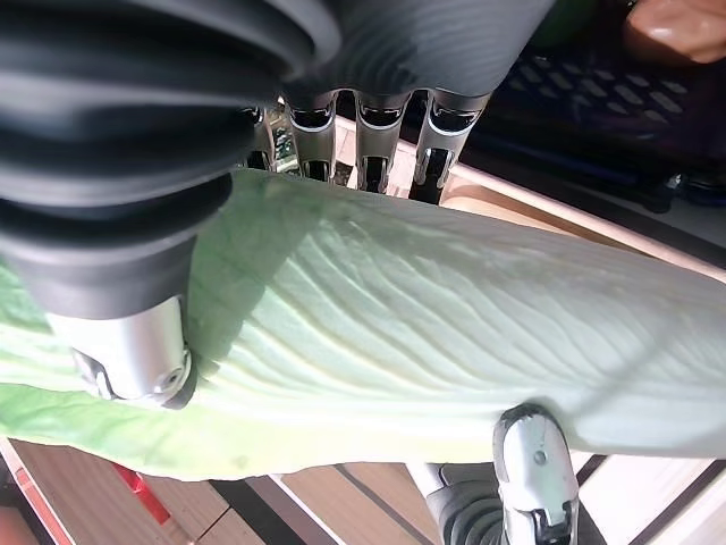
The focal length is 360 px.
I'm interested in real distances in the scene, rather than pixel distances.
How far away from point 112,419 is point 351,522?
44.9 centimetres

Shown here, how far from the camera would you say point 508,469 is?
10.2 centimetres

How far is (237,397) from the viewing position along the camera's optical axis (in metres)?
0.101

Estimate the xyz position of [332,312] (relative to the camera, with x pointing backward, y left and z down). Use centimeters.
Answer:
(-9.5, 0.3, 0.6)

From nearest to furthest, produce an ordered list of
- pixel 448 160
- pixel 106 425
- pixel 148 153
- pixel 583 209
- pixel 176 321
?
pixel 148 153 → pixel 176 321 → pixel 106 425 → pixel 448 160 → pixel 583 209

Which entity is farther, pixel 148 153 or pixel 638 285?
pixel 638 285

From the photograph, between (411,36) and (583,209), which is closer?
(411,36)

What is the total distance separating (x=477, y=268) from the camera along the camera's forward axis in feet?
0.328

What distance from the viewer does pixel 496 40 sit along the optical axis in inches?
2.86

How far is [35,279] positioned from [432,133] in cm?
12.0

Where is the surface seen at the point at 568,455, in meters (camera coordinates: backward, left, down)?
(-0.105, -0.065, 0.048)

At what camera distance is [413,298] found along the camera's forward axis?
0.098 m

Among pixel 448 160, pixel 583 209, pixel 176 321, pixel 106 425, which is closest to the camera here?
pixel 176 321

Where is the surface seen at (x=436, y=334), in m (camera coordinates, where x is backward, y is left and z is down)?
(-0.098, -0.025, 0.012)

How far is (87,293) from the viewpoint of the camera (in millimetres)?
59

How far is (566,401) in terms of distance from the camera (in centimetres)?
10.4

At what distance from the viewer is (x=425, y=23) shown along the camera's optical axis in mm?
63

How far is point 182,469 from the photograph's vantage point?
0.346ft

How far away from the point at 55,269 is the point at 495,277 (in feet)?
0.317

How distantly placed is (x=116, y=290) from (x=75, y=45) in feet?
0.120

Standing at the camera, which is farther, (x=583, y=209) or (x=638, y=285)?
(x=583, y=209)

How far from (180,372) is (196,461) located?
33mm
